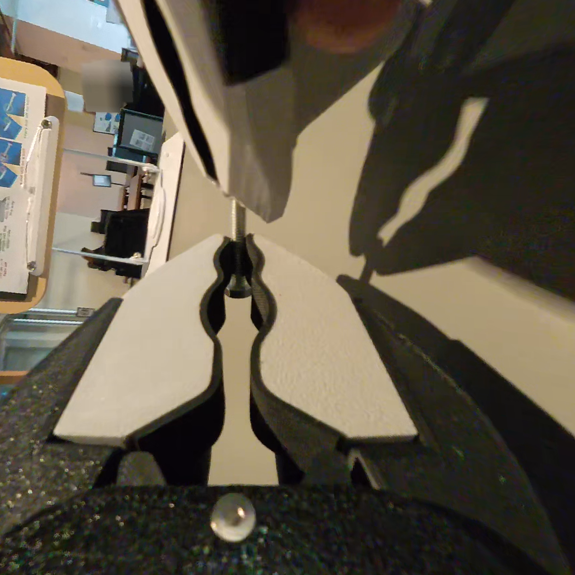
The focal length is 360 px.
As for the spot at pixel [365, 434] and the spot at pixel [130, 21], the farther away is the spot at pixel [130, 21].
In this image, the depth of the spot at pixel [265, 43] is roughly 6.4 cm.
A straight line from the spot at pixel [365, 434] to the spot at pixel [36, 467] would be 5.6 cm long.
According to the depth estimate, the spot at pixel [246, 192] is 10.2 cm from the camera.
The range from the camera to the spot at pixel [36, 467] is 5.5 cm.
